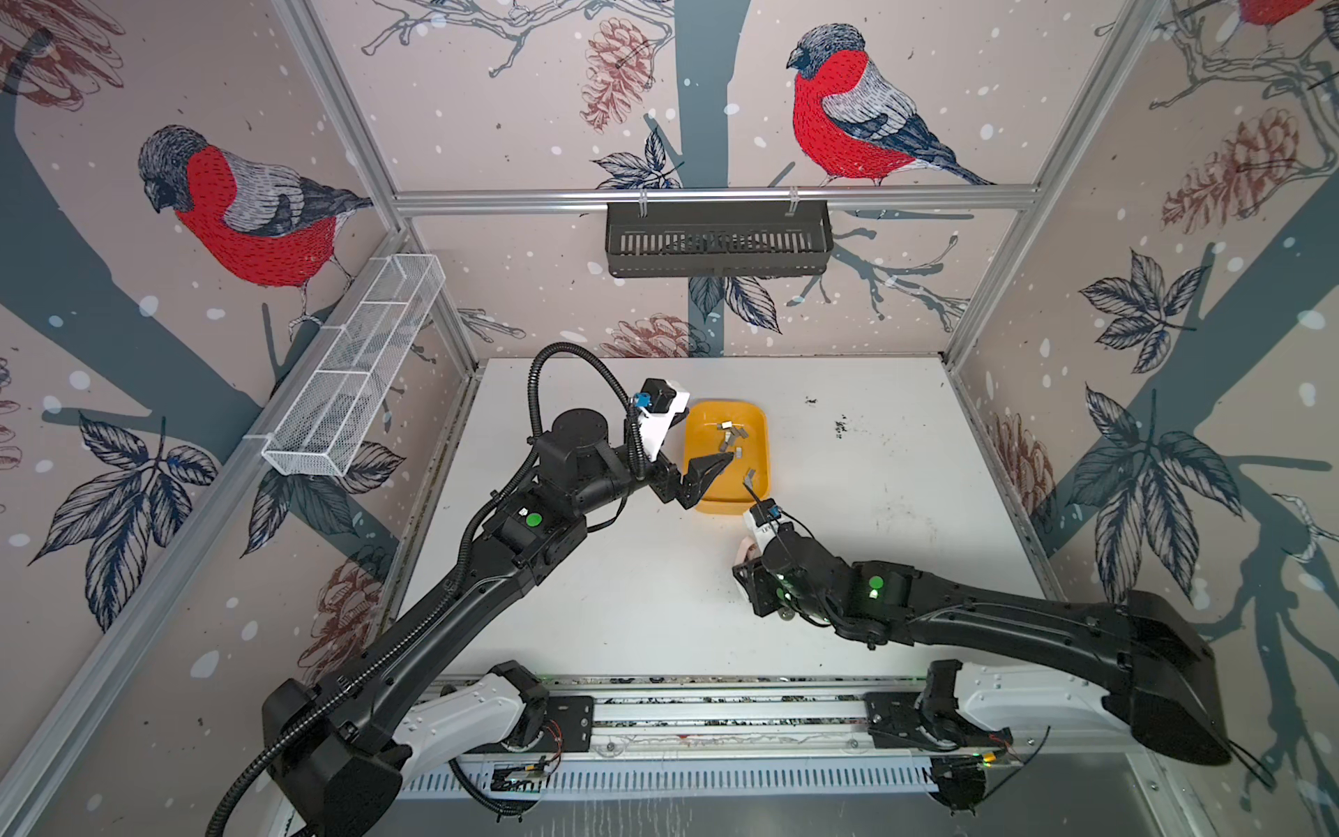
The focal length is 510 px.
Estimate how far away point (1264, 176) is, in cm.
55.8
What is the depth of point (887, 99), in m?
0.848
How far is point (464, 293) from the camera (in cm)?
112.3
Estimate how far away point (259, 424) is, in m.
0.655
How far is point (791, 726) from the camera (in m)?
0.757
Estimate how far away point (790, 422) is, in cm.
111.2
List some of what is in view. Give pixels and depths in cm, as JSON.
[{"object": "white wire mesh shelf", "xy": [397, 289], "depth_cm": 92.9}]
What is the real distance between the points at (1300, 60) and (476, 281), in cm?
124.5
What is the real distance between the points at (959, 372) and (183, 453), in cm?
143.6
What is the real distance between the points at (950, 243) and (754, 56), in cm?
54.5
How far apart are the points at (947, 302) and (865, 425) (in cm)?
34.8
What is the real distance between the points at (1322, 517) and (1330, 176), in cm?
34.5
